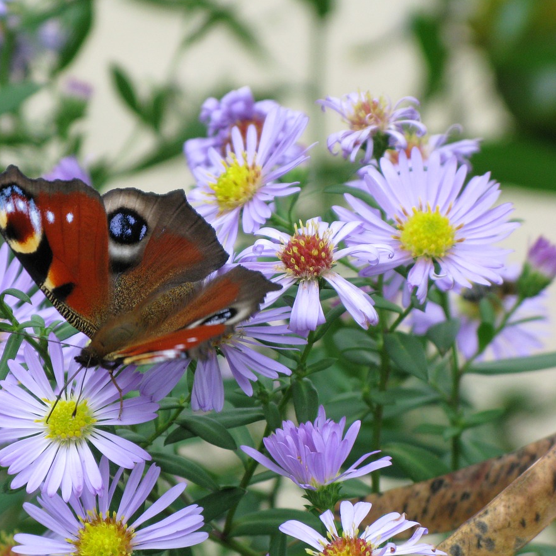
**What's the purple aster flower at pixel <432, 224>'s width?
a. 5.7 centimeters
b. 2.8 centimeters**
b

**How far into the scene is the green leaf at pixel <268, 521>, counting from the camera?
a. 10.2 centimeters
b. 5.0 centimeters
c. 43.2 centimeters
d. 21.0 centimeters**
d

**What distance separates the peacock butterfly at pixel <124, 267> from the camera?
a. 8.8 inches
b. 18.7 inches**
a

